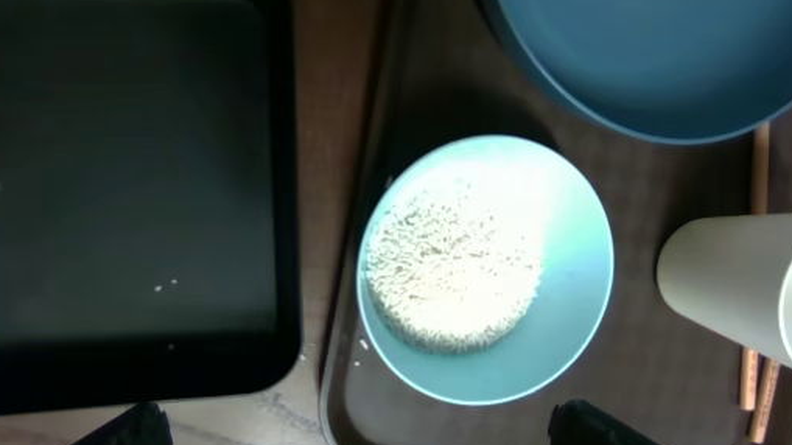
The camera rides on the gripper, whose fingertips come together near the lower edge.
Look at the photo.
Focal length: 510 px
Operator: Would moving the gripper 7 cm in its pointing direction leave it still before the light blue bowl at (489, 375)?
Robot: yes
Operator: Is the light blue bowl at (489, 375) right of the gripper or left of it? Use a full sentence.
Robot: Compared with the jaws, the light blue bowl at (489, 375) is off to the right.
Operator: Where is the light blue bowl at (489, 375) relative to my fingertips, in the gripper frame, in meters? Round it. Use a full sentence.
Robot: Using the gripper's own axes, the move from the fingertips to the light blue bowl at (489, 375) is 0.07 m right, 0.09 m down and 0.13 m forward.
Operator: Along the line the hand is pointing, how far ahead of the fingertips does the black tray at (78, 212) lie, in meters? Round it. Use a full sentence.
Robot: The along-axis distance from the fingertips to the black tray at (78, 212) works out to 0.15 m.
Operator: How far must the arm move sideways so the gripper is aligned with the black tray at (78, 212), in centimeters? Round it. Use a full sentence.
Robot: Relative to the jaws, the side-to-side position of the black tray at (78, 212) is 13 cm left.
